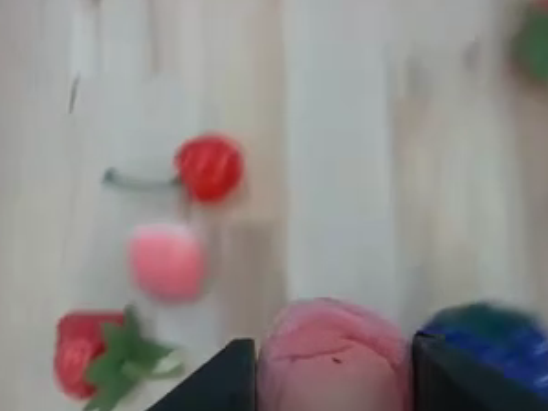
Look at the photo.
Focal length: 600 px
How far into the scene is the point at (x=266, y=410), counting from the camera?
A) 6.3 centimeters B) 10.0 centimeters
B) 10.0 centimeters

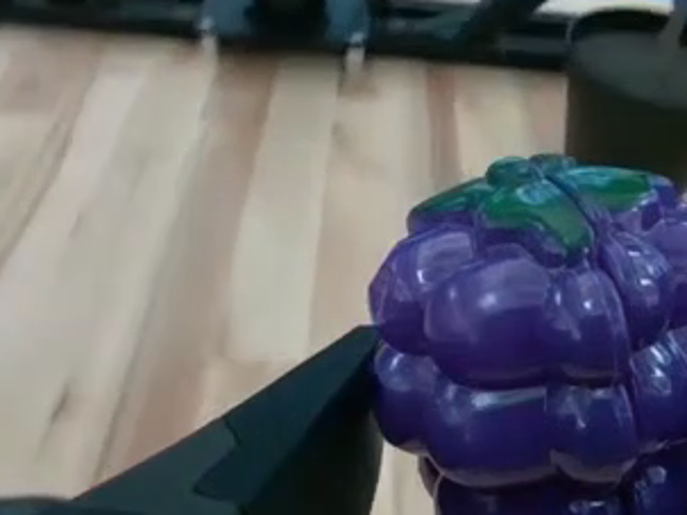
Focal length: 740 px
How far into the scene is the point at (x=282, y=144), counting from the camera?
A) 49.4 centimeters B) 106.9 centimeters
A) 49.4 centimeters

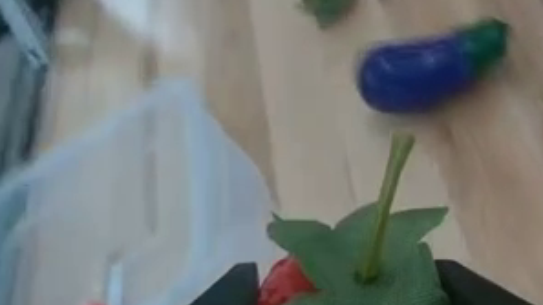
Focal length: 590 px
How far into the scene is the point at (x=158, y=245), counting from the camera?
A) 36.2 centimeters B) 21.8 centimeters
A) 36.2 centimeters

